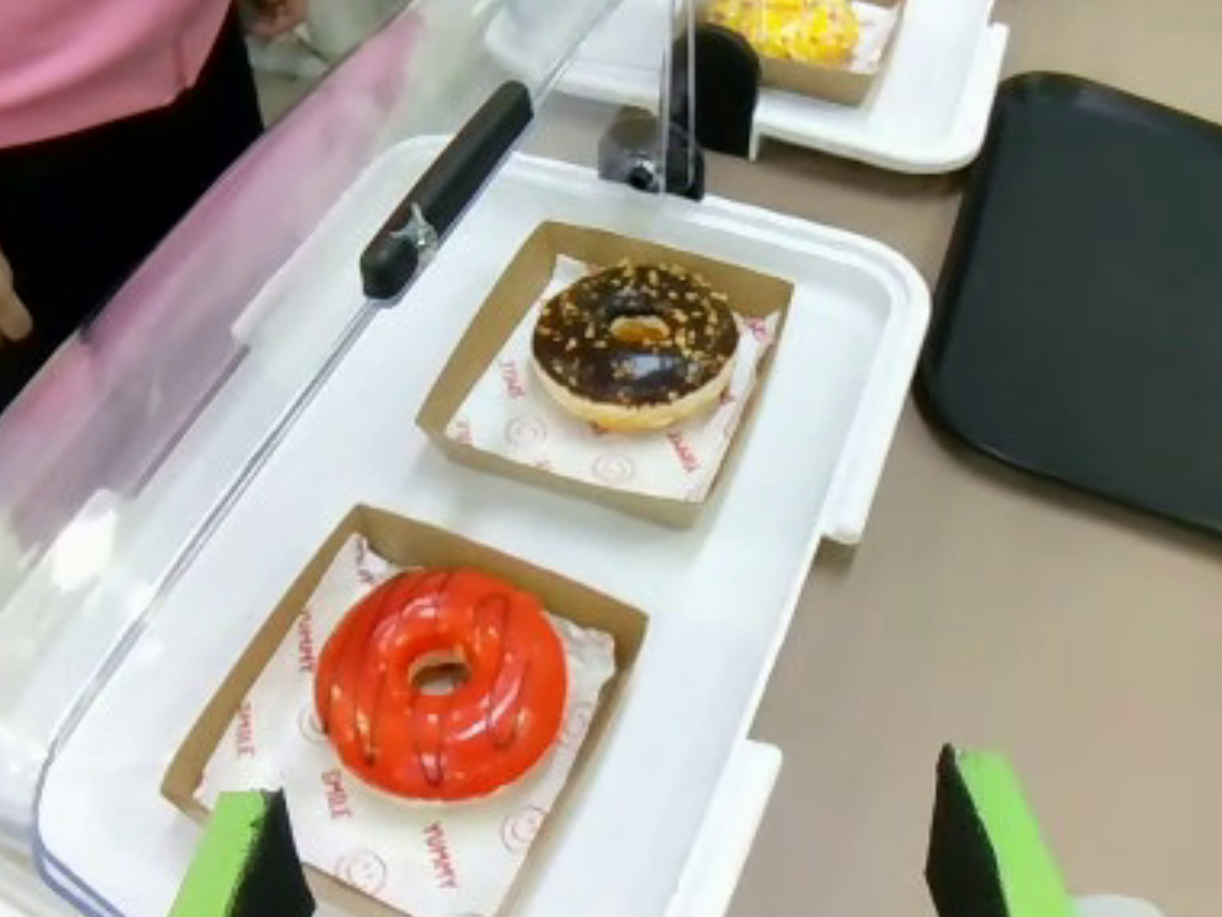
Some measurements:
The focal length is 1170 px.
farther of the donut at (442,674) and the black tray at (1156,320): black tray
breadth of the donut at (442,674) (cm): 9.0
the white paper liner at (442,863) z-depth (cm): 40.3
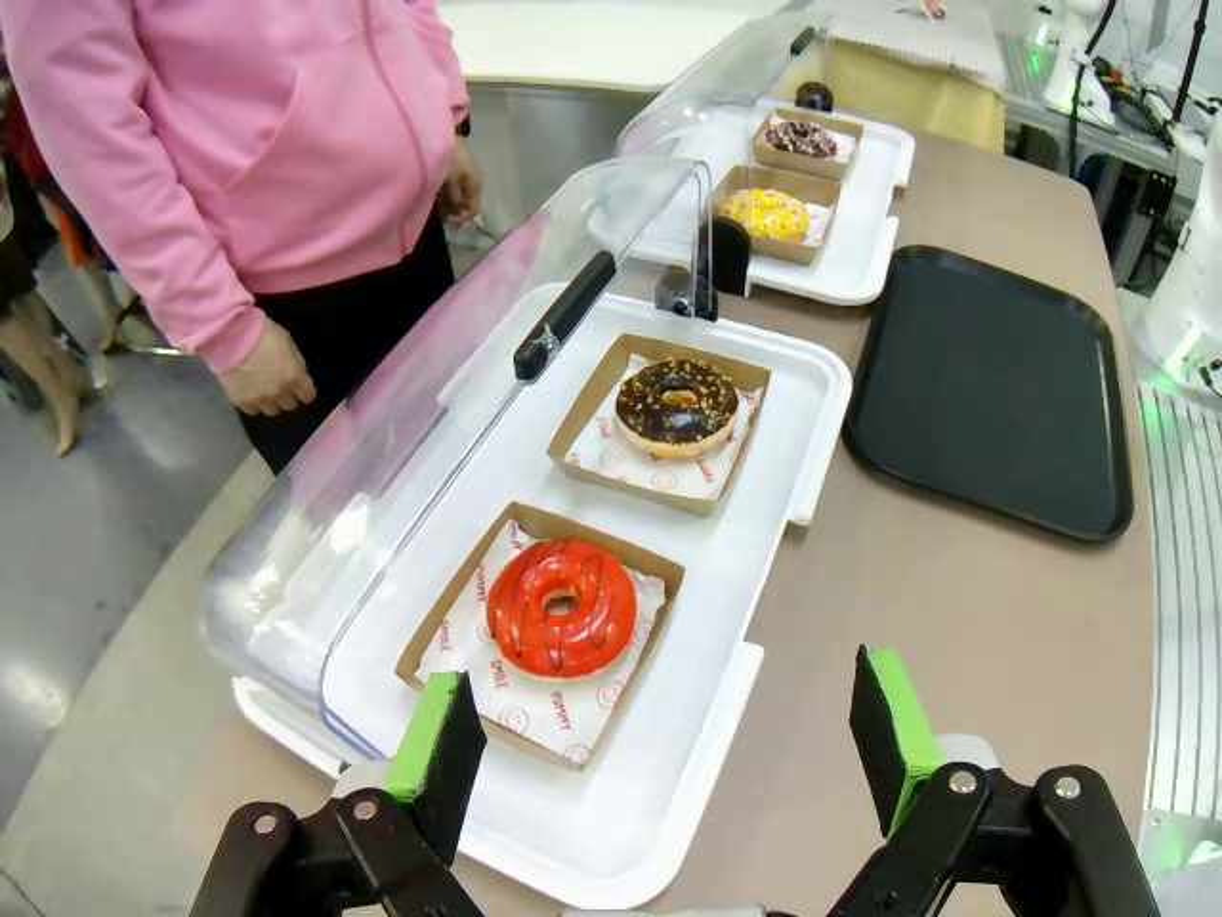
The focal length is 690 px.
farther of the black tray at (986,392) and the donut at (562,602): black tray
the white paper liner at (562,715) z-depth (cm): 40.3
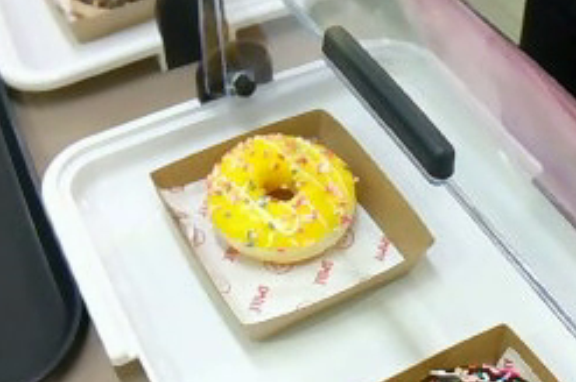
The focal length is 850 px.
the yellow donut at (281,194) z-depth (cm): 53.4
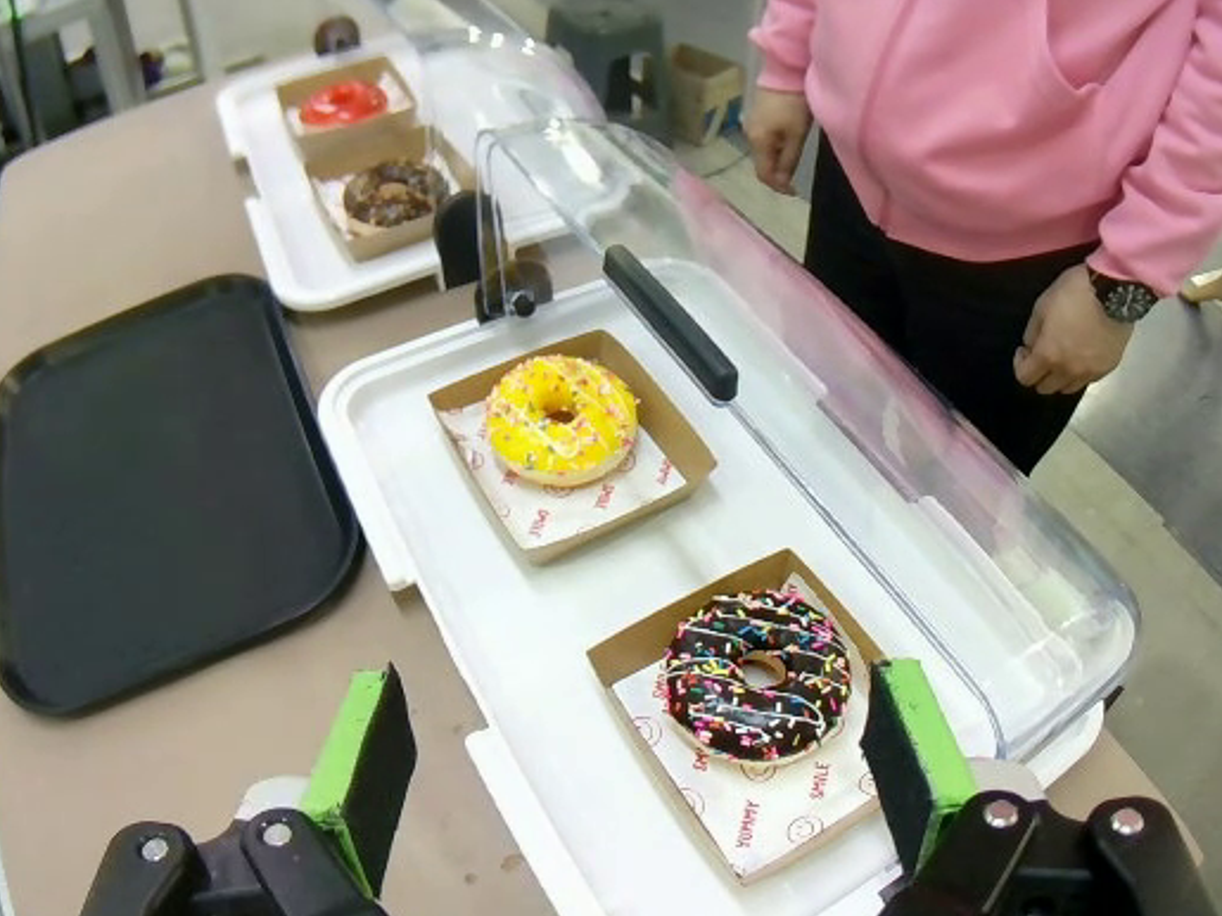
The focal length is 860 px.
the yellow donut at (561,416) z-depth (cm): 53.3
